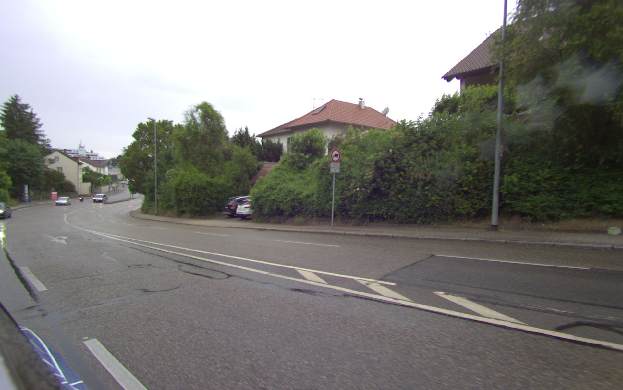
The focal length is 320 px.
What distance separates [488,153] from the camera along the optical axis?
12106 mm

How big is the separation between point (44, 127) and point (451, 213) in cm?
8975

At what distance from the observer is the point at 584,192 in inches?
416

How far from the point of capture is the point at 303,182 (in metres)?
20.6

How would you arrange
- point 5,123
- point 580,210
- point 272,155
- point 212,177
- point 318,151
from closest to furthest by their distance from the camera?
point 580,210
point 318,151
point 212,177
point 272,155
point 5,123

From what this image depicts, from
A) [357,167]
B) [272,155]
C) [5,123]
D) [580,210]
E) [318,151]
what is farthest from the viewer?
[5,123]

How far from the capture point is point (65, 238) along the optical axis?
14.6m

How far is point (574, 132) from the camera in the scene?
10.3 m

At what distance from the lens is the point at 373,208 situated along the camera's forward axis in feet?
48.8

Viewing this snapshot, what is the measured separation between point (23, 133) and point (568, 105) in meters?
88.7

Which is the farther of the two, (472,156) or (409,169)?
(409,169)

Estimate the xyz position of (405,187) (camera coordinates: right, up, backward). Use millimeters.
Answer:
(4238, 264, -13897)

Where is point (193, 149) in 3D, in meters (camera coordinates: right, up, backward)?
(-10.75, 4.14, -30.72)

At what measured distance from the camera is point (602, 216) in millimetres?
10380

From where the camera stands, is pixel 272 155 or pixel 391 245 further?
pixel 272 155

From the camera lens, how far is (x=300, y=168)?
21.7 m

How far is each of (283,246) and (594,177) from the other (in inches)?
410

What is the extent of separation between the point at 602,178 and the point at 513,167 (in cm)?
245

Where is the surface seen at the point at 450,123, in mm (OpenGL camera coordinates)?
(6463, 3054, -14513)

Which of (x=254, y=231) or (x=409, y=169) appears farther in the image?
(x=254, y=231)

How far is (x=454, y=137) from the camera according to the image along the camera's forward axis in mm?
14191

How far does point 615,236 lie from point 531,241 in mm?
2475

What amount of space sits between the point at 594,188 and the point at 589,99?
279 cm
